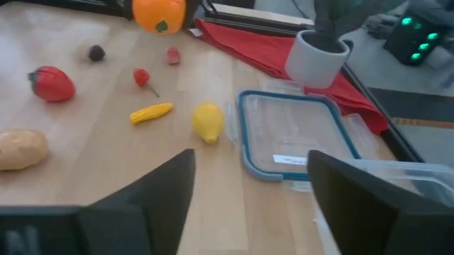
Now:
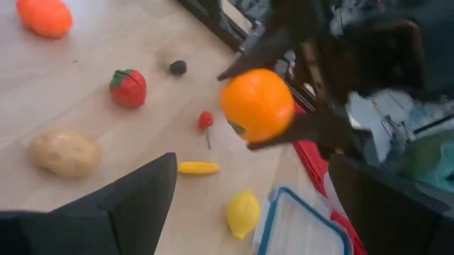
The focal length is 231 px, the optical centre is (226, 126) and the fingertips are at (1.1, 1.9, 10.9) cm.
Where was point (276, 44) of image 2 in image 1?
out of view
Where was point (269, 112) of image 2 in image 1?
out of view
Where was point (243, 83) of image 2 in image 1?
out of view
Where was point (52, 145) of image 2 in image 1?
out of view
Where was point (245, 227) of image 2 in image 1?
[212, 127]
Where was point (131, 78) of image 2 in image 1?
[45, 72]
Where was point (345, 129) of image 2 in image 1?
out of view
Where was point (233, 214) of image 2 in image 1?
[196, 124]
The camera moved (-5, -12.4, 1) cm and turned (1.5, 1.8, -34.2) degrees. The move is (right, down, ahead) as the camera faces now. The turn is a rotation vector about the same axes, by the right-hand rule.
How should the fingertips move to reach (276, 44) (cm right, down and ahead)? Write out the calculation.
In image 1: out of view, so can't triangulate
Depth ≈ 16.5 cm
Right of the camera = (x − centre x) × depth ÷ focal length = (276 − 226) × 16.5 ÷ 231 = 3.6 cm
Down from the camera = (y − centre y) × depth ÷ focal length = (44 − 126) × 16.5 ÷ 231 = -5.9 cm
Offset = (right, down, depth) − fingertips = (3.6, -5.9, 16.5) − (1.1, 1.9, 10.9) = (2.5, -7.8, 5.6) cm
Between the fingers? no
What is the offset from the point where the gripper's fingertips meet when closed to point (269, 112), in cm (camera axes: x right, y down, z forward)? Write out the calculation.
In image 1: out of view, so can't triangulate
Depth ≈ 15.3 cm
Right of the camera = (x − centre x) × depth ÷ focal length = (269 − 226) × 15.3 ÷ 231 = 2.8 cm
Down from the camera = (y − centre y) × depth ÷ focal length = (112 − 126) × 15.3 ÷ 231 = -0.9 cm
Offset = (right, down, depth) − fingertips = (2.8, -0.9, 15.3) − (1.1, 1.9, 10.9) = (1.7, -2.8, 4.4) cm
Between the fingers? no
